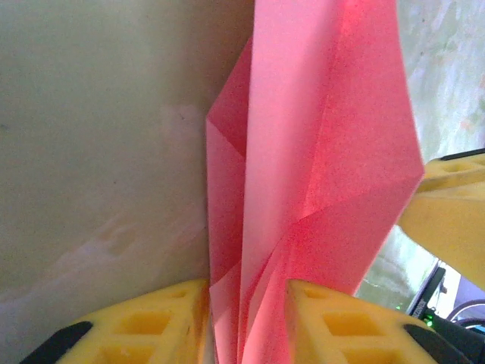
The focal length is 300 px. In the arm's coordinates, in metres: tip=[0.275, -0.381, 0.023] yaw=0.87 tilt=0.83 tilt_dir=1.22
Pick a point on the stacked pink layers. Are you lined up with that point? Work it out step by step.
Stacked pink layers: at (318, 152)
Spot straight below the gripper: (246, 275)
Offset right in the image ~ 0.024 m
Offset up in the image ~ 0.038 m
Image right, in the arm's axes = (cos(yaw), sin(yaw)) = (cos(0.87), sin(0.87)) = (0.645, 0.764)
Image up, in the arm's axes = (-sin(yaw), cos(yaw)) = (-0.764, 0.645)
Move = offset right * image right + offset up * image up = 0.024 * (0.645, 0.764) + 0.038 * (-0.764, 0.645) = (-0.014, 0.043) m
Goal = tip + move = (0.275, -0.381) + (-0.014, 0.043) = (0.261, -0.338) m
Distance to move = sqrt((-0.014)**2 + 0.043**2) = 0.045 m
Lined up (within 0.02 m)? 0.045 >= 0.02, so no
